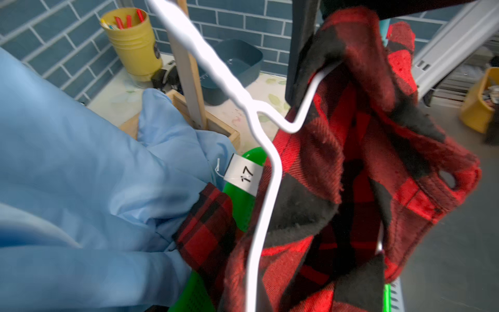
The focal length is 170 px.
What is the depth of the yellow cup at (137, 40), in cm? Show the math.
True size ≈ 10.8 cm
Endpoints: (117, 53), (153, 32)
Size in pixels = √((153 - 117)² + (53 - 32)²) = 42 px
Depth = focal length × true size / size in pixels = 170 × 10.8 / 42 = 43.7 cm
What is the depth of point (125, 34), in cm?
42.8
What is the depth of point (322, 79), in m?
0.083
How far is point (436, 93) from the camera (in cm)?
59.5
